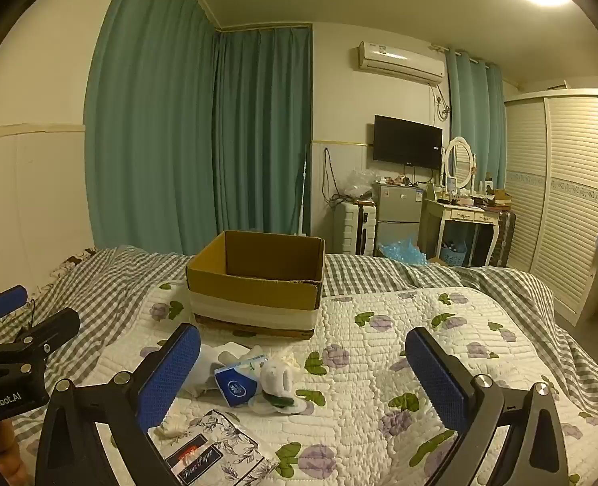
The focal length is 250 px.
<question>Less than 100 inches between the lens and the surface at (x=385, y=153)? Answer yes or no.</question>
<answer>Yes.</answer>
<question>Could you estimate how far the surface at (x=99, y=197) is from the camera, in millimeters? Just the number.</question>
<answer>757</answer>
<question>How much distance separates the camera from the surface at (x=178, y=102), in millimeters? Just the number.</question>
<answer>1313</answer>
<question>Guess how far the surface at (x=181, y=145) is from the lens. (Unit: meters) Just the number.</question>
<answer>1.459</answer>
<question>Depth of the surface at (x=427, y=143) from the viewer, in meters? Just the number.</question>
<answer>1.945</answer>
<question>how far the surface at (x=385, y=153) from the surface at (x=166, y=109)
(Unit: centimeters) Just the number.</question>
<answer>178.0</answer>
